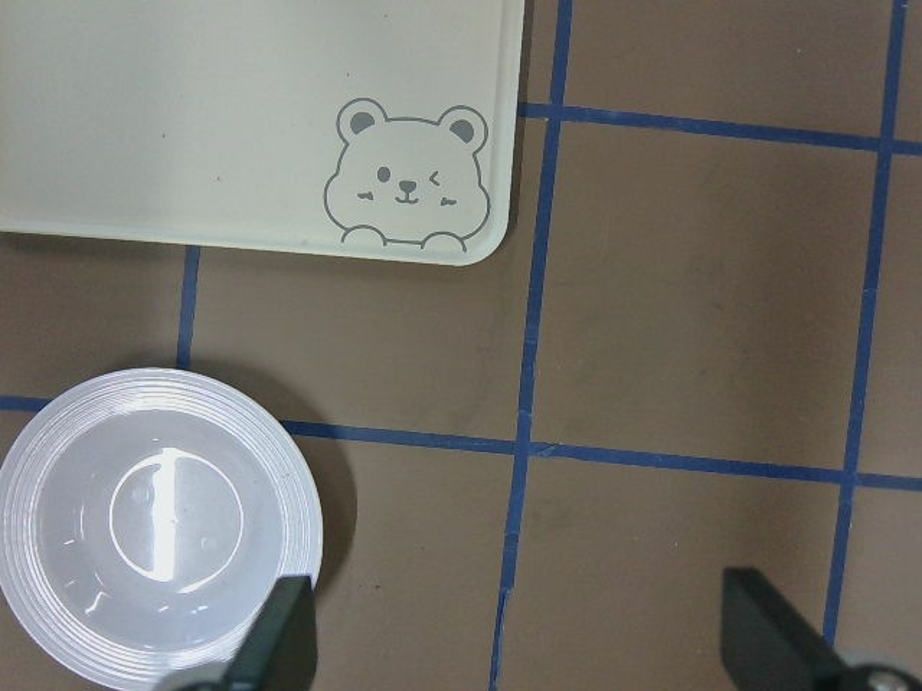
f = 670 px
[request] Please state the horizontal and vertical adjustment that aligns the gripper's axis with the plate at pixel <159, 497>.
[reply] Left 229 mm / down 78 mm
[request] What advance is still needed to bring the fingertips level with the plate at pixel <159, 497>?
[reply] 306 mm
